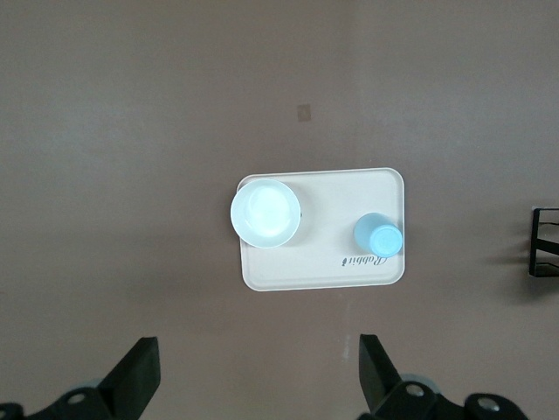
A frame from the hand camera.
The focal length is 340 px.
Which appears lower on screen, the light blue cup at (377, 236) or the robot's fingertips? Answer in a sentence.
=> The robot's fingertips are lower in the picture.
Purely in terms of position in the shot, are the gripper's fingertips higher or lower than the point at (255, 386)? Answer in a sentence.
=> The gripper's fingertips are higher in the shot.
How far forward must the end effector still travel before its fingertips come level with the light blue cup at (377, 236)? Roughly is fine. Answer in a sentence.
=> Measured along the approach axis, the fingertips are short of the light blue cup at (377, 236) by 38 cm.
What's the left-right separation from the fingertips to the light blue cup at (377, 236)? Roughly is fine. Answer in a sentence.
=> Laterally, the light blue cup at (377, 236) lies away from the gripper tips by 16 cm right.
